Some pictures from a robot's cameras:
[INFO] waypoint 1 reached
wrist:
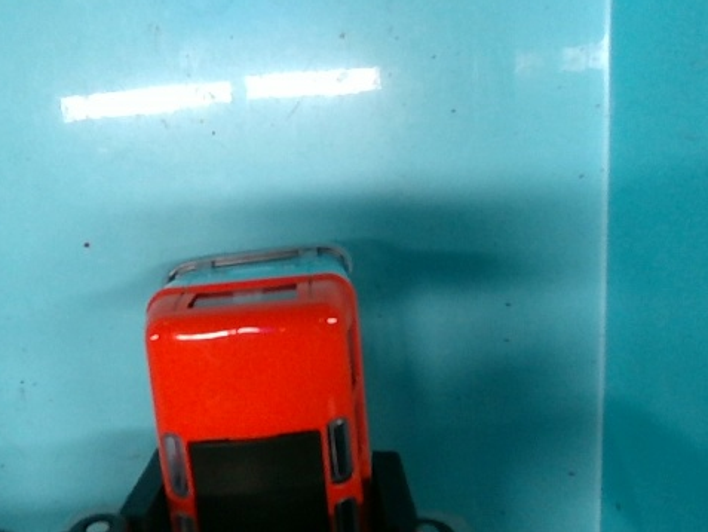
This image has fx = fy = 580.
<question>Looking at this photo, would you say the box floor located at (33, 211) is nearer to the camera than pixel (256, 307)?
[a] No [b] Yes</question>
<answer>[a] No</answer>
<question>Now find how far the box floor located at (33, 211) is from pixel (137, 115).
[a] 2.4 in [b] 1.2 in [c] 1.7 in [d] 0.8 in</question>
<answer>[c] 1.7 in</answer>
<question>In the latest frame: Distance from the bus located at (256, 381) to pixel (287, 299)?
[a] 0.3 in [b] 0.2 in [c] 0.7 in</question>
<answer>[c] 0.7 in</answer>
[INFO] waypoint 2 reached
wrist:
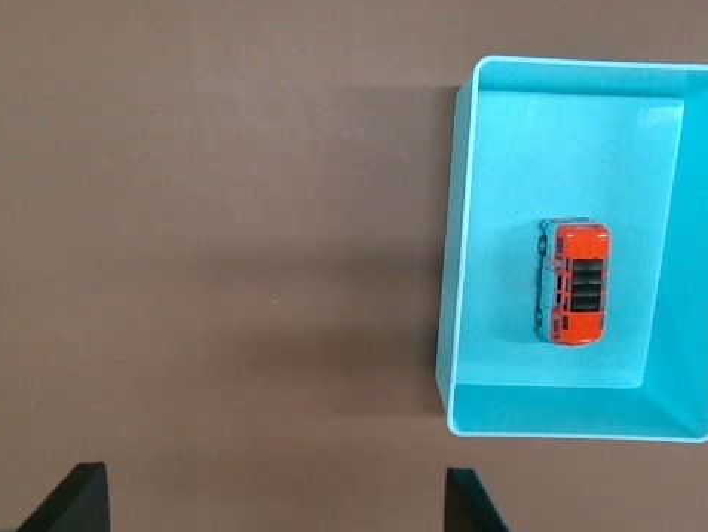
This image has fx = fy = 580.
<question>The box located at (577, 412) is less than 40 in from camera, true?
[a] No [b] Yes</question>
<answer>[b] Yes</answer>
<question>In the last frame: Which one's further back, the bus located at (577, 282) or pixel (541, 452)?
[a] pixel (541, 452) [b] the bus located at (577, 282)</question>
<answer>[a] pixel (541, 452)</answer>
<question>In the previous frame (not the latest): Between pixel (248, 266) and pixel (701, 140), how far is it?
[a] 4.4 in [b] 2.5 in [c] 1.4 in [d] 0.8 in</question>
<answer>[a] 4.4 in</answer>
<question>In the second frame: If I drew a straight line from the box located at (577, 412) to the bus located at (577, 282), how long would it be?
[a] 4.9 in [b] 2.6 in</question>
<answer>[a] 4.9 in</answer>
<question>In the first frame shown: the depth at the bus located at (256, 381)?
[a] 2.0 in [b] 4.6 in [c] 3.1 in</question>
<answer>[b] 4.6 in</answer>
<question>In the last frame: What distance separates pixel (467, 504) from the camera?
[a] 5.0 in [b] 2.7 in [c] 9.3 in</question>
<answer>[a] 5.0 in</answer>
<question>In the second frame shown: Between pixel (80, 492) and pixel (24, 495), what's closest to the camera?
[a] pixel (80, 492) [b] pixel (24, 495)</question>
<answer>[a] pixel (80, 492)</answer>
